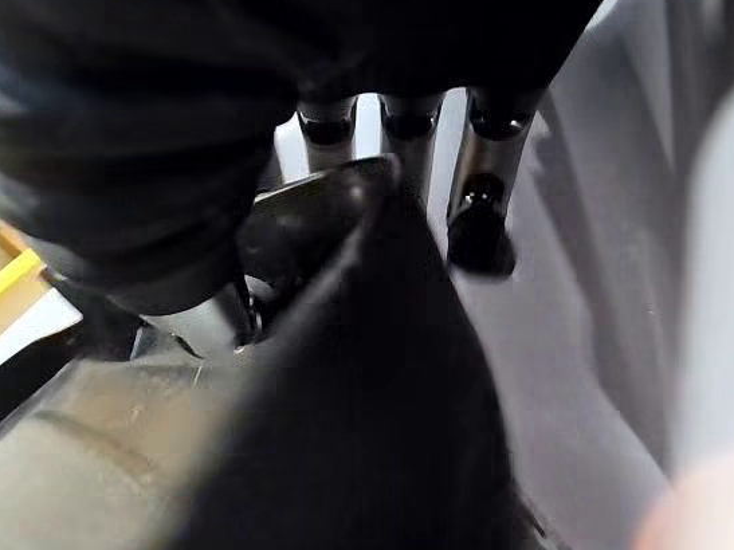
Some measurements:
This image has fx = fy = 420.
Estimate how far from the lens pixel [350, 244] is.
around 3.8 inches
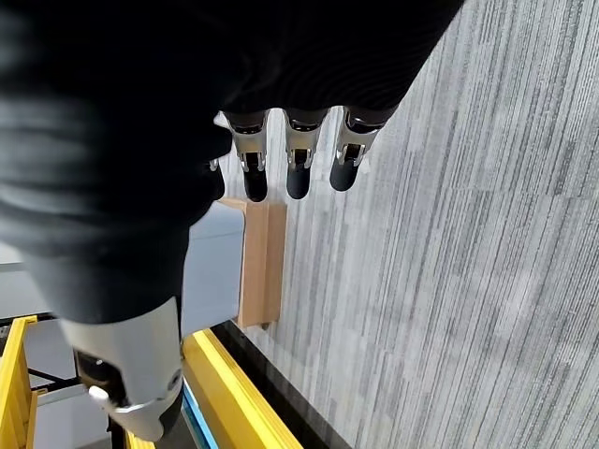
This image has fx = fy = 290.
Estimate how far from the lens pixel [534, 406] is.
around 16.8 inches
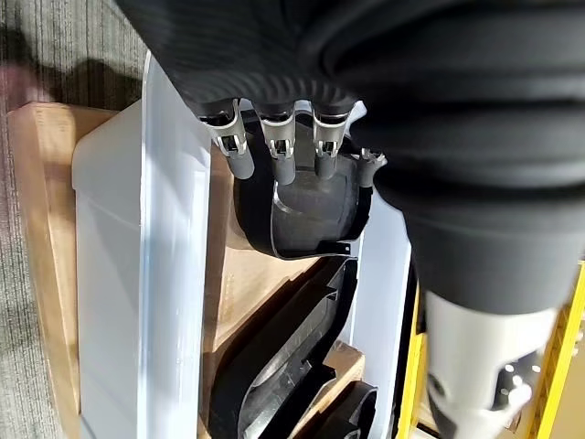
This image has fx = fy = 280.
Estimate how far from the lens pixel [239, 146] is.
around 5.5 inches
